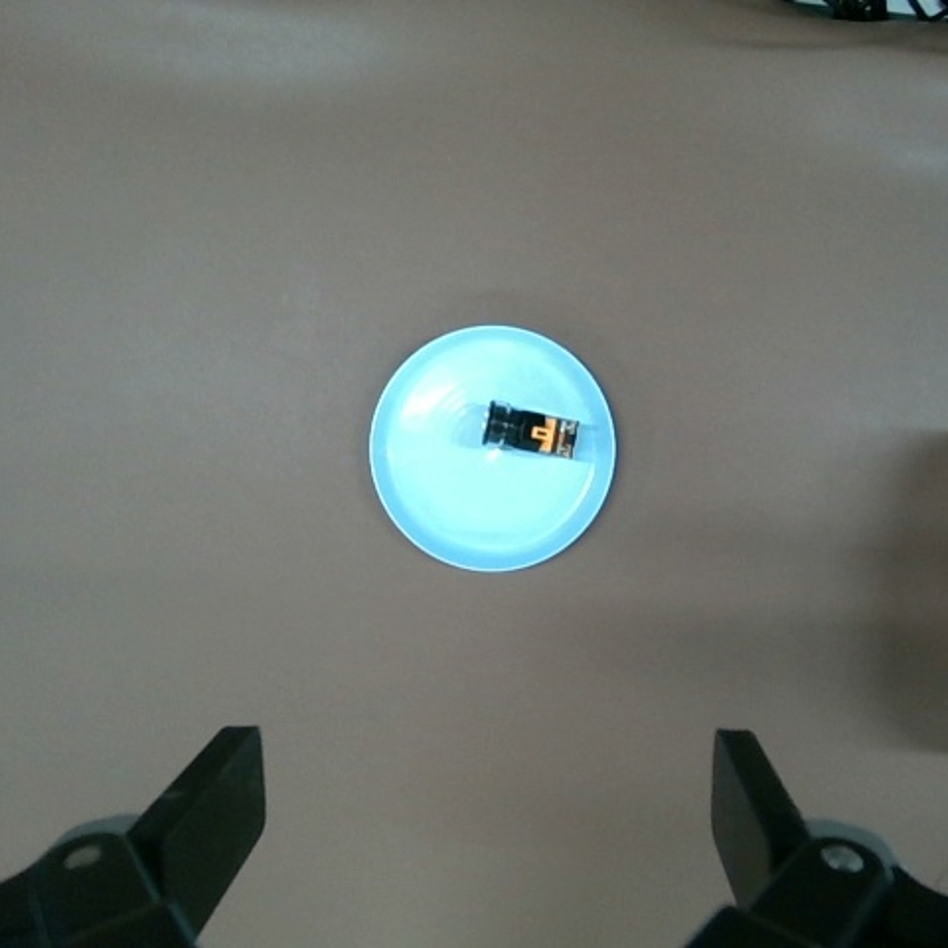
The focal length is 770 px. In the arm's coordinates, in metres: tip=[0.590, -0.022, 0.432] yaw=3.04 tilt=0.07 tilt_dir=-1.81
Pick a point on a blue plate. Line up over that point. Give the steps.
Blue plate: pixel (482, 508)
Where the gripper would land: (518, 557)
Error right in the image ≈ -0.027 m
Error up in the image ≈ 0.036 m
Image right, in the arm's axes = (cos(yaw), sin(yaw)) = (cos(3.04), sin(3.04)) = (-0.995, 0.101)
Image up, in the arm's axes = (-sin(yaw), cos(yaw)) = (-0.101, -0.995)
Move = error right × image right + error up × image up = -0.027 × (-0.995, 0.101) + 0.036 × (-0.101, -0.995) = (0.023, -0.039) m
Target = tip + move = (0.590, -0.022) + (0.023, -0.039) = (0.613, -0.061) m
Length of the move = √(0.023² + (-0.039)²) = 0.045 m
Lined up to begin with (within 0.02 m)? 0.045 ≥ 0.02, so no
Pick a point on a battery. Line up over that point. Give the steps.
Battery: pixel (518, 429)
Where the gripper would land: (518, 557)
Error right in the image ≈ 0.002 m
Error up in the image ≈ 0.095 m
Image right, in the arm's axes = (cos(yaw), sin(yaw)) = (cos(3.04), sin(3.04)) = (-0.995, 0.101)
Image up, in the arm's axes = (-sin(yaw), cos(yaw)) = (-0.101, -0.995)
Move = error right × image right + error up × image up = 0.002 × (-0.995, 0.101) + 0.095 × (-0.101, -0.995) = (-0.012, -0.094) m
Target = tip + move = (0.590, -0.022) + (-0.012, -0.094) = (0.578, -0.116) m
Length of the move = √((-0.012)² + (-0.094)²) = 0.095 m
Lined up to begin with (within 0.02 m)? 0.095 ≥ 0.02, so no
